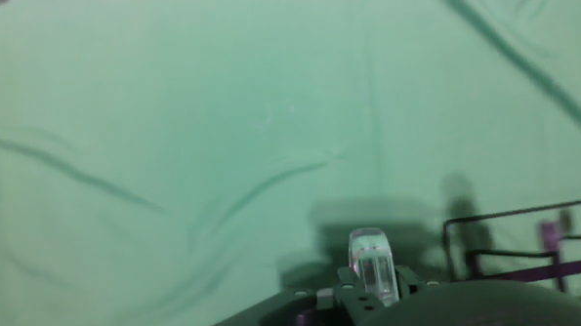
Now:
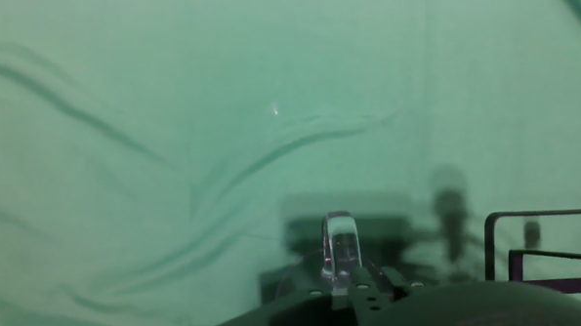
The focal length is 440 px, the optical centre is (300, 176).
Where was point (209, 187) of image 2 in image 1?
[201, 227]
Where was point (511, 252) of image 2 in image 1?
[465, 252]
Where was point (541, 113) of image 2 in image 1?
[476, 131]
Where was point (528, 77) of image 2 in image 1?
[461, 102]
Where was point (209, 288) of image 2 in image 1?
[210, 312]
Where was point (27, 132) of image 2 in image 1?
[46, 198]
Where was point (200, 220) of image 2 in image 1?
[196, 255]
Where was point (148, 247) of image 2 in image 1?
[156, 282]
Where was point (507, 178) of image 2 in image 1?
[453, 189]
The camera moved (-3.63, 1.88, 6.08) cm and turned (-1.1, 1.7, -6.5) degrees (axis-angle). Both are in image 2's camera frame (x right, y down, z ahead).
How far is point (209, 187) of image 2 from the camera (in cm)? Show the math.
Same point in image 1: (201, 227)
Lens distortion: small
Without the rotation = (201, 227) rotated by (1.1, -1.7, 6.5) degrees = (183, 206)
Shift in x = 183 − 209 = -26 px
Pixels from centre = 183 − 300 = -117 px
Depth = (focal length × move right − pixels from centre × move ahead) / shift = (440 × (-3.63) − (-117) × 6.08) / (-26) = (-1597.2 − (-711.36)) / (-26) = -885.84 / (-26) = 34.1 cm
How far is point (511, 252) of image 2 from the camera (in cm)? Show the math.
Same point in image 1: (465, 252)
Lens distortion: small
Without the rotation = (465, 252) rotated by (1.1, -1.7, 6.5) degrees = (441, 260)
Shift in x = 441 − 511 = -70 px
Pixels from centre = 441 − 300 = 141 px
Depth = (focal length × move right − pixels from centre × move ahead) / shift = (440 × (-3.63) − 141 × 6.08) / (-70) = (-1597.2 − 857.28) / (-70) = -2454.48 / (-70) = 35.1 cm
